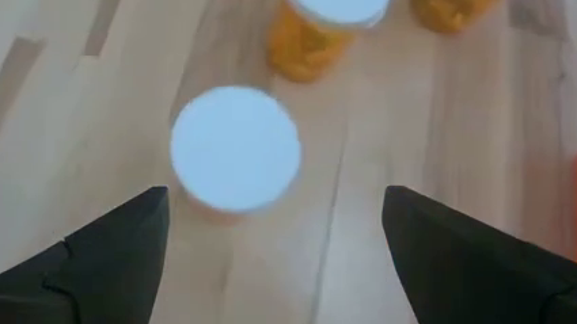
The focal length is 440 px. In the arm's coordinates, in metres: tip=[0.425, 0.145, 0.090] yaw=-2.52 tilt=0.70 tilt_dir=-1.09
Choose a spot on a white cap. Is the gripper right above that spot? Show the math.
White cap: at (235, 140)
Spot straight below the gripper: (253, 221)
Offset right in the picture ≈ -0.007 m
Offset up in the picture ≈ 0.027 m
Picture right, in the arm's axes = (cos(yaw), sin(yaw)) = (cos(-2.52), sin(-2.52)) = (-0.813, -0.582)
Picture up, in the arm's axes = (-sin(yaw), cos(yaw)) = (0.582, -0.813)
Move = offset right × picture right + offset up × picture up = -0.007 × (-0.813, -0.582) + 0.027 × (0.582, -0.813) = (0.021, -0.018) m
New position = tip + move = (0.425, 0.145) + (0.021, -0.018) = (0.446, 0.127) m
Distance to move = √(0.021² + (-0.018)²) = 0.028 m
Lined up (within 0.02 m)? 0.028 ≥ 0.02, so no
